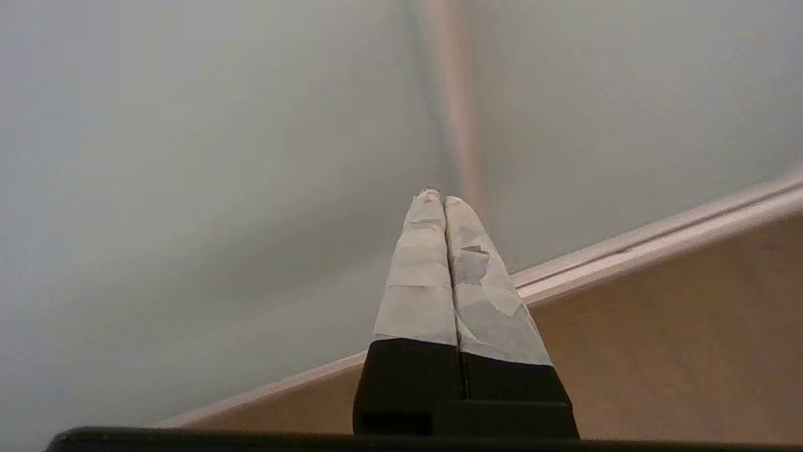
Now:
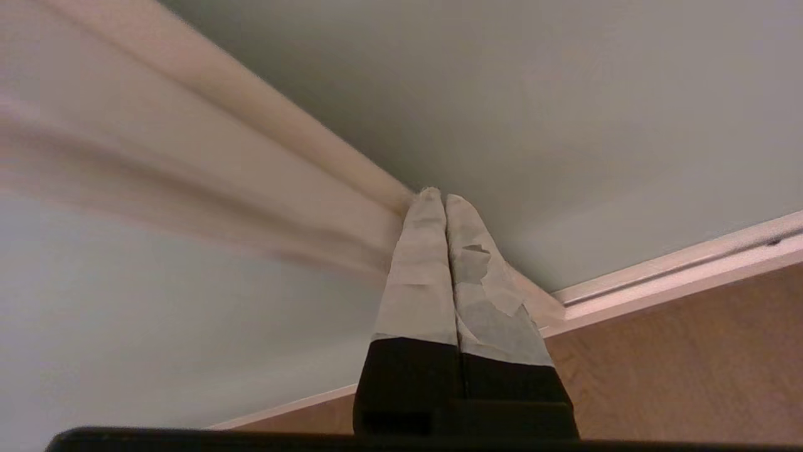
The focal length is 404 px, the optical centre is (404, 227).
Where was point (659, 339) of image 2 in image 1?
[547, 333]
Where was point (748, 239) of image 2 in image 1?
[602, 255]
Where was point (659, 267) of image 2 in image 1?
[547, 274]
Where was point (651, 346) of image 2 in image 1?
[542, 339]
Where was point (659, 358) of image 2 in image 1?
[548, 347]
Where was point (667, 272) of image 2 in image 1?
[552, 279]
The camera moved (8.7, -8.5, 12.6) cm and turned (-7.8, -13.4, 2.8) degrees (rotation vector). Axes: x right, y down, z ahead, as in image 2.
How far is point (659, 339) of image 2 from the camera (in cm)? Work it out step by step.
In image 1: (547, 333)
Lens distortion: small
With the camera's turn undone = (547, 333) rotated by (7.8, 13.4, -2.8) degrees = (664, 275)
Shift in y = 275 - 339 = -64 px
Pixels from centre = 275 - 227 = 48 px
Depth = (focal length * move down - pixels from centre * move ahead) / shift = (404 * (-8.5) - 48 * 12.6) / (-64) = (-3434 - 604.8) / (-64) = -4038.8 / (-64) = 63.1 cm
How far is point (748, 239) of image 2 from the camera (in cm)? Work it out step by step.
In image 1: (602, 255)
Lens distortion: small
With the camera's turn undone = (602, 255) rotated by (7.8, 13.4, -2.8) degrees = (738, 186)
Shift in y = 186 - 239 = -53 px
Pixels from centre = 186 - 227 = -41 px
Depth = (focal length * move down - pixels from centre * move ahead) / shift = (404 * (-8.5) - (-41) * 12.6) / (-53) = (-3434 - (-516.6)) / (-53) = -2917.4 / (-53) = 55.0 cm
